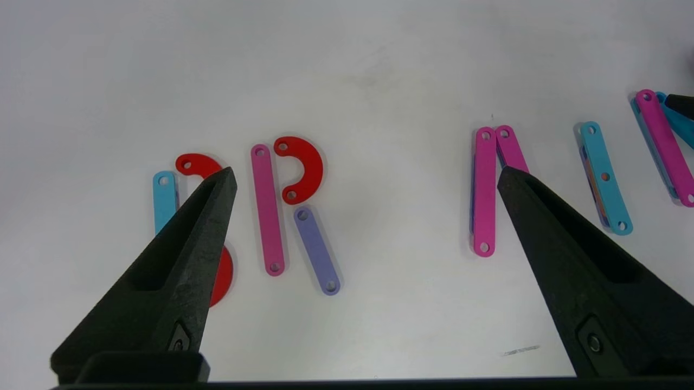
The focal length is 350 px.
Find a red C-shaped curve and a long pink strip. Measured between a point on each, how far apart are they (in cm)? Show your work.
Red C-shaped curve: pixel (193, 164), depth ≈ 34.2 cm
Long pink strip: pixel (485, 140), depth ≈ 35.3 cm
Offset across the image ≈ 29.2 cm
Depth offset = 35.3 - 34.2 = 1.1 cm
Straight-line distance = sqrt(offset across the image^2 + depth offset^2) = sqrt(29.2^2 + 1.1^2) = 29.2 cm
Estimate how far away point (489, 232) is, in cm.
33.3
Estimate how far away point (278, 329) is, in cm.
31.7
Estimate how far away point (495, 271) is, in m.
0.335
